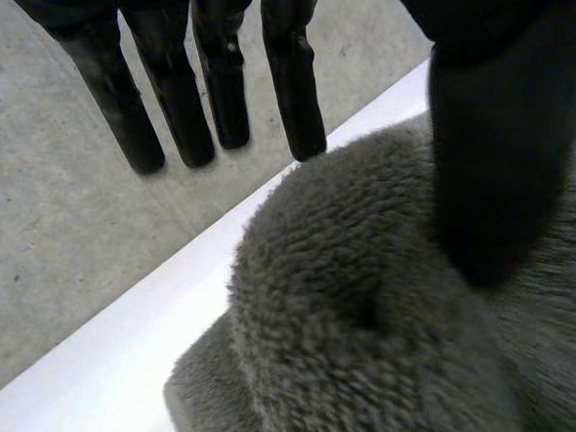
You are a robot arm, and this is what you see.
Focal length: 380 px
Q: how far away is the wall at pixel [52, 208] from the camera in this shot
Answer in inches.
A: Close to 19in.
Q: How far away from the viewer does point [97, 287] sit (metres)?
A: 0.52m or so.
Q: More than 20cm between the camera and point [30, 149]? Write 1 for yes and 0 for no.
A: 1
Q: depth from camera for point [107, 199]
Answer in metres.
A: Somewhere near 0.52m.
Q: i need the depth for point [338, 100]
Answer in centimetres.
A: Approximately 70cm.
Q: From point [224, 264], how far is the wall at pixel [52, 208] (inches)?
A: Approximately 10in.
